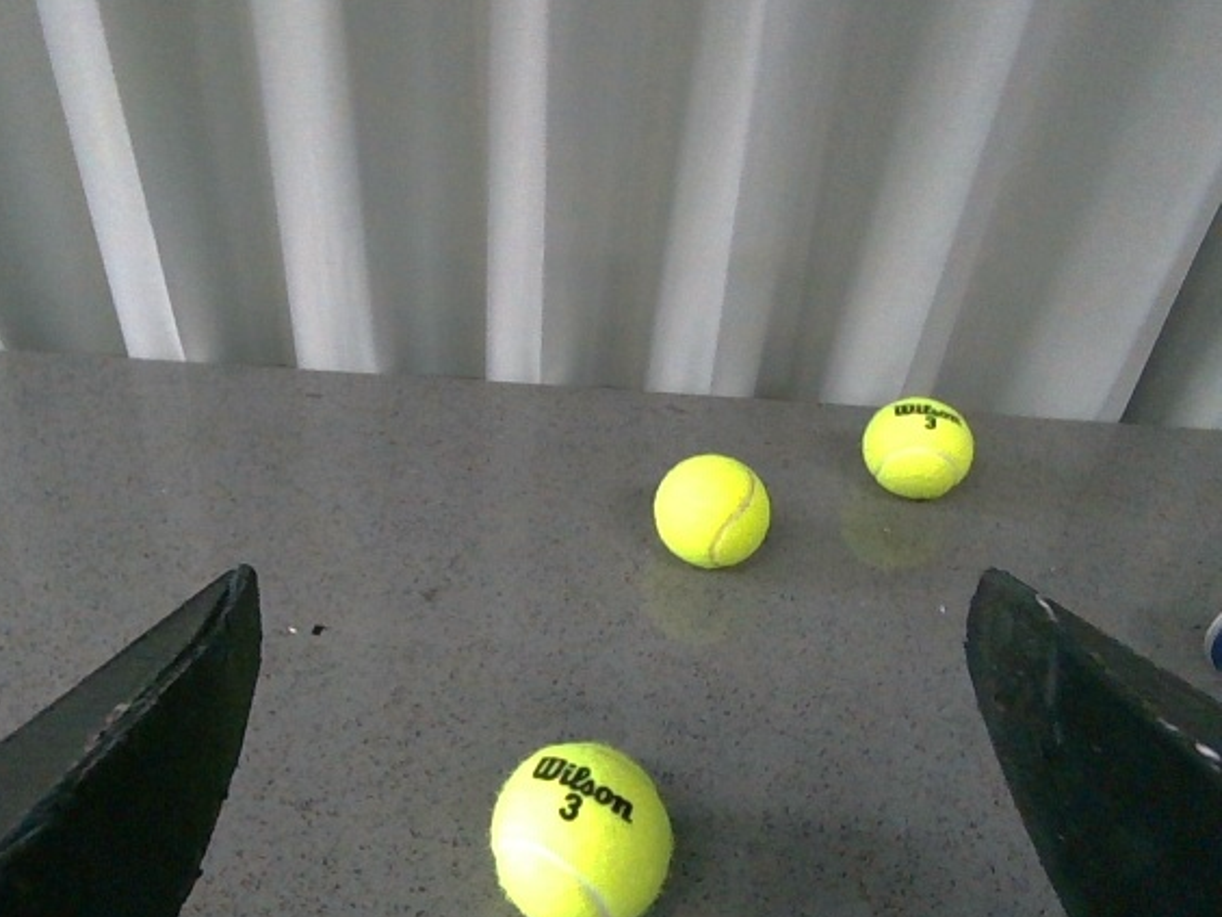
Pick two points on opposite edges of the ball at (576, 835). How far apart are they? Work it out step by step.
Actual span ≈ 6.7 cm
Edge pixels: (490, 835), (672, 835)
Span in the image = 672 − 490 = 182 px
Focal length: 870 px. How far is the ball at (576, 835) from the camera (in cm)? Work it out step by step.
Depth = focal length × actual span ÷ span in the image = 870 × 6.7 ÷ 182 = 32.0 cm
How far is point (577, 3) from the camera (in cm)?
54.4
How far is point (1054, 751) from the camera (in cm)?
8.5
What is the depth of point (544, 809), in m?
0.312
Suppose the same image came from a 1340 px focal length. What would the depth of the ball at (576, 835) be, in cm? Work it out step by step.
Depth = focal length × actual span ÷ span in the image = 1340 × 6.7 ÷ 182 = 49.3 cm
